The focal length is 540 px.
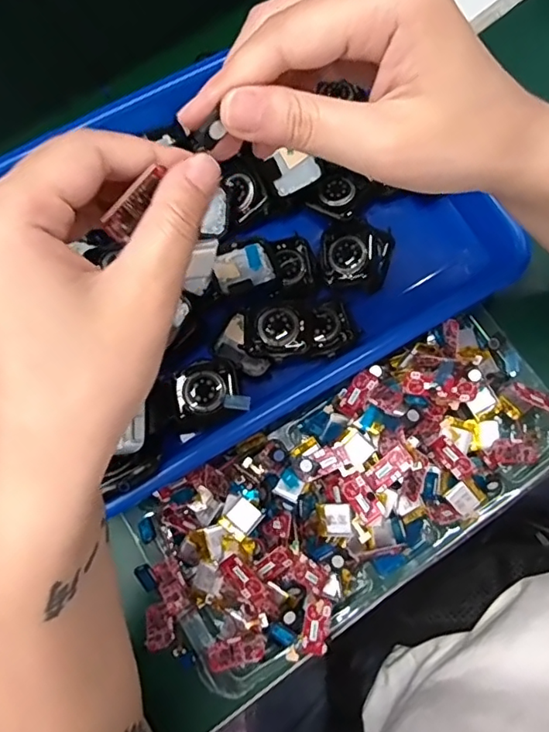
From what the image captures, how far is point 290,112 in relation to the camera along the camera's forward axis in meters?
0.179

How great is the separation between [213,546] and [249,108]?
23.4 centimetres

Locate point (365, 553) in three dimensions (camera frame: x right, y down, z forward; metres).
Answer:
(0.053, 0.109, 0.318)

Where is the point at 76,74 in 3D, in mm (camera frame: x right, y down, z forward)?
(-247, -366, 690)

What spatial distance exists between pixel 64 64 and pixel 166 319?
0.651m

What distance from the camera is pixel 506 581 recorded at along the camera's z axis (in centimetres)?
39.1

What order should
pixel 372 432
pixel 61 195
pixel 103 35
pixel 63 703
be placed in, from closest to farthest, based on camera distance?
pixel 61 195 < pixel 63 703 < pixel 372 432 < pixel 103 35

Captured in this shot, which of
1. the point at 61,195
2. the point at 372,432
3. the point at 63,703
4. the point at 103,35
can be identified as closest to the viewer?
the point at 61,195

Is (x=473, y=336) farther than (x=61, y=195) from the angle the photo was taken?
Yes

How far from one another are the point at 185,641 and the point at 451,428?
0.198 metres

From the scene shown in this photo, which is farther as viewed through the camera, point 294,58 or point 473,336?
point 473,336

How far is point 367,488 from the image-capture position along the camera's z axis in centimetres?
31.1

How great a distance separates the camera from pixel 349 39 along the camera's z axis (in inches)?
6.65

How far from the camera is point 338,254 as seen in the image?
346 millimetres

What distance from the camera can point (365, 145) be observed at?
0.583 feet

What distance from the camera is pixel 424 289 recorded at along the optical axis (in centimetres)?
37.1

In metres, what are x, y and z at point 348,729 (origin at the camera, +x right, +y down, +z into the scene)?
(0.060, 0.291, 0.441)

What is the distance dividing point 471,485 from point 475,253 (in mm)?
153

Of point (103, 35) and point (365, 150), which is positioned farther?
point (103, 35)

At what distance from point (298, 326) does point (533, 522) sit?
0.257 m

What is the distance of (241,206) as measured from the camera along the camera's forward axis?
359 millimetres

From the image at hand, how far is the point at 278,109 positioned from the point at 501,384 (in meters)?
0.221

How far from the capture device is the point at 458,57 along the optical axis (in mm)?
175
